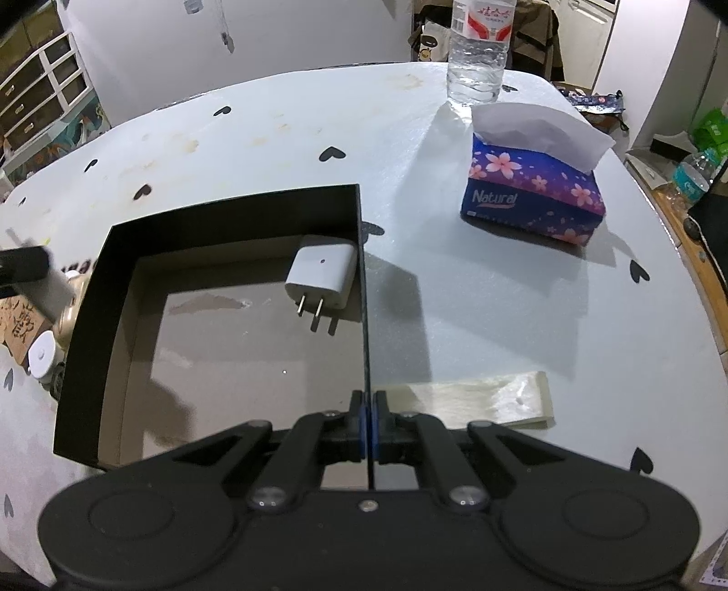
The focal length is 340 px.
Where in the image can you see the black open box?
(359, 290)

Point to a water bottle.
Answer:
(477, 50)

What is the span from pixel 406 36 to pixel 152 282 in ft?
3.517

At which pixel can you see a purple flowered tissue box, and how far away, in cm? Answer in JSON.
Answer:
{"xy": [533, 191], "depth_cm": 22.1}

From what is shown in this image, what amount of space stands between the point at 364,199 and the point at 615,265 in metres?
0.240

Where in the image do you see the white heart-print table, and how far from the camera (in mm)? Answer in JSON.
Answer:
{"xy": [500, 294], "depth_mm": 240}

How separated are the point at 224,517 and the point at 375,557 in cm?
2.6

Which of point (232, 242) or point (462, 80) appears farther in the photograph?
point (462, 80)

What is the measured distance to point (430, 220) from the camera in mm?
274

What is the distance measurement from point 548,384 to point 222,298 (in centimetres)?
24.8

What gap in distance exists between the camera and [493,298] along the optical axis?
0.239 m

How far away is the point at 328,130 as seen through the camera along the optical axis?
1.125 ft

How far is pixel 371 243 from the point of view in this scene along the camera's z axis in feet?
0.868

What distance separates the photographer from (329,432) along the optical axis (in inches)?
3.48

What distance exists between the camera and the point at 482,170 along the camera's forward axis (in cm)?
22.5

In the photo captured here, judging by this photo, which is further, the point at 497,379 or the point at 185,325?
the point at 185,325

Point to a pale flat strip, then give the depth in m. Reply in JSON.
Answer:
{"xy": [477, 400], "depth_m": 0.202}

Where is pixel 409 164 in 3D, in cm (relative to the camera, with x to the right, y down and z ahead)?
(3.8, -14.8, 30.8)

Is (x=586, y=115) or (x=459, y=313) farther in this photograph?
(x=586, y=115)

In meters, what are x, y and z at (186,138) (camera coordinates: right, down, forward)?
(-0.251, -0.240, 0.364)

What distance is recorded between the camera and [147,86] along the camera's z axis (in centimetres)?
78.0

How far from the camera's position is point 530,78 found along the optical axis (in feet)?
1.380
